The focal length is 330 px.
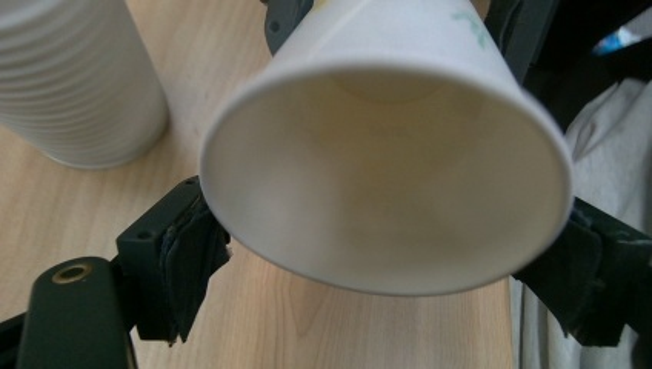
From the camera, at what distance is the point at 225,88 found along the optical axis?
213 millimetres

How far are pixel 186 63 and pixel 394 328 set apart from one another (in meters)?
0.20

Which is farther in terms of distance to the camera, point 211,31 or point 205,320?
point 211,31

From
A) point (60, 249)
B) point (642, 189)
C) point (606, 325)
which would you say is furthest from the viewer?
point (642, 189)

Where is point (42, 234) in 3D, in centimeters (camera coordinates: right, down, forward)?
(-14.3, 2.5, 16.7)

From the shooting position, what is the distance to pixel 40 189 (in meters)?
0.17

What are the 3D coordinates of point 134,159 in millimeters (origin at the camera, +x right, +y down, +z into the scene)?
(-107, -14, 186)

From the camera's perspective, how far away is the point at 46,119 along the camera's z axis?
0.437 ft

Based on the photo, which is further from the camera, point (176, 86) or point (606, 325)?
point (176, 86)

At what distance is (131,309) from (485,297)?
0.20 meters

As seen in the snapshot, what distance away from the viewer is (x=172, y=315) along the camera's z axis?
7.0 centimetres

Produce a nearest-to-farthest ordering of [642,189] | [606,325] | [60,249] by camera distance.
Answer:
[606,325]
[60,249]
[642,189]

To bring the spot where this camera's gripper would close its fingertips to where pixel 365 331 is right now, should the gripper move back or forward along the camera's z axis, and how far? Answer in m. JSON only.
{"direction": "forward", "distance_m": 0.069}

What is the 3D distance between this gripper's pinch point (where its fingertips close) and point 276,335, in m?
0.10

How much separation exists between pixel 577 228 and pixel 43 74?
163 millimetres

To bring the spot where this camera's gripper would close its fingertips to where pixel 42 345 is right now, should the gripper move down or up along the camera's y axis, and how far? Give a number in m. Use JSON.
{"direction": "down", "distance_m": 0.016}

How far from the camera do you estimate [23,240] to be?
6.46 inches

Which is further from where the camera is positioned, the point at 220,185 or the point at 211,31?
the point at 211,31

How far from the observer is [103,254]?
169mm

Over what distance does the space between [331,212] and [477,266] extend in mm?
38

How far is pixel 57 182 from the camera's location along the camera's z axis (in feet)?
0.58

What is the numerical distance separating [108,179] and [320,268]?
15.4cm

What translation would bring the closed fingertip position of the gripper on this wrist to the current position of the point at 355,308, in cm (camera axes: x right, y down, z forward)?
(0.7, 6.1, 7.2)

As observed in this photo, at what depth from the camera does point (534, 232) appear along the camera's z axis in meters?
0.07

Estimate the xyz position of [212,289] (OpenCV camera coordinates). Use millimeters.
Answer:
(-59, 55, 174)

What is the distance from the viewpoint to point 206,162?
6.3 centimetres

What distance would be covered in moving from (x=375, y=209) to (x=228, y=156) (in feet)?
0.14
